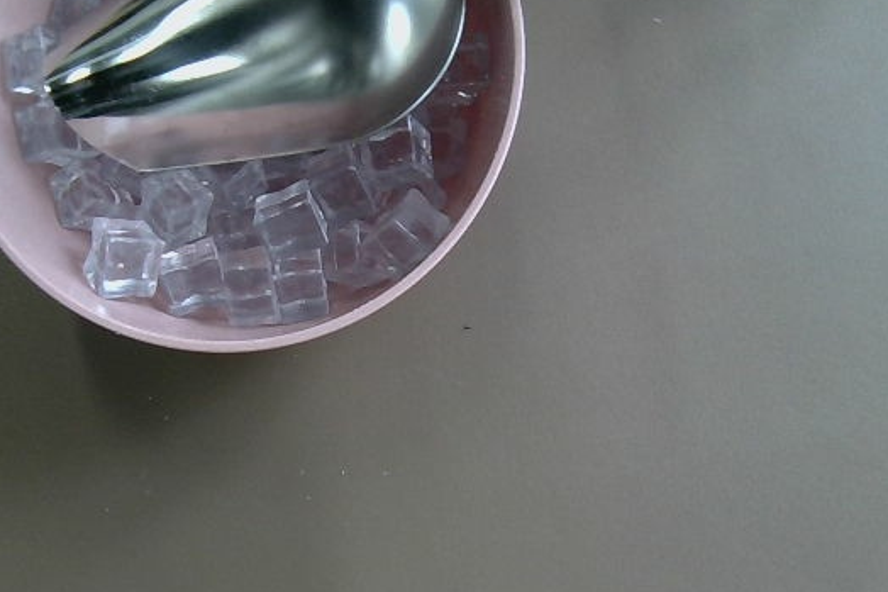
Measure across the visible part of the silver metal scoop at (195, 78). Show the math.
True span ≈ 13.7 cm
Opposite edges: (48, 78), (438, 78)
Apparent span = 438 - 48 = 390 px
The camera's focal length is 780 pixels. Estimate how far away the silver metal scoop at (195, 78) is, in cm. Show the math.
Depth = focal length × true span / apparent span = 780 × 13.7 / 390 = 27.4 cm
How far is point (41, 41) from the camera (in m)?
0.280
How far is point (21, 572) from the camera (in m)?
0.351
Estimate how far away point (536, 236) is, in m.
0.347
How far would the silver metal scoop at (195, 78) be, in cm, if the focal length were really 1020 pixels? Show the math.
Depth = focal length × true span / apparent span = 1020 × 13.7 / 390 = 35.8 cm
